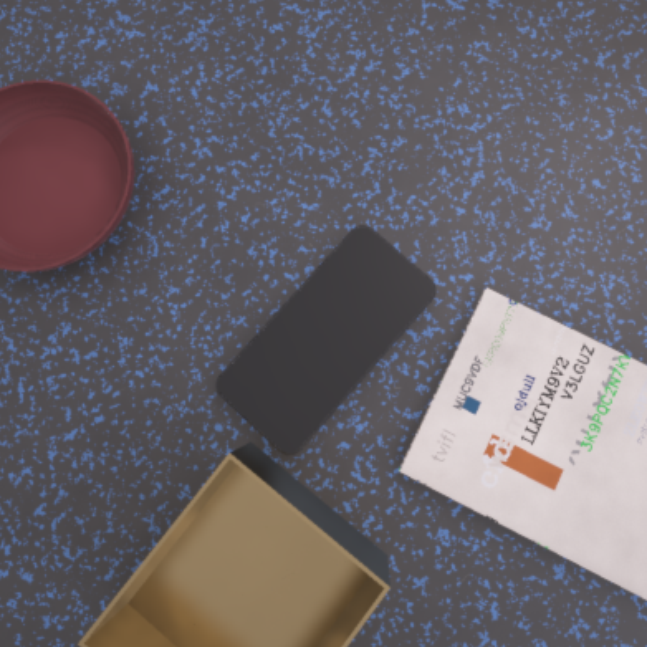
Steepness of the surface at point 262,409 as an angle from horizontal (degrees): 0°
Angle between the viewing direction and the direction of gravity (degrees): 7°
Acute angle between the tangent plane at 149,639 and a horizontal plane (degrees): 90°
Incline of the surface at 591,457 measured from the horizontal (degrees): 0°
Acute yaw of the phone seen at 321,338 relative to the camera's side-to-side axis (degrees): 48°
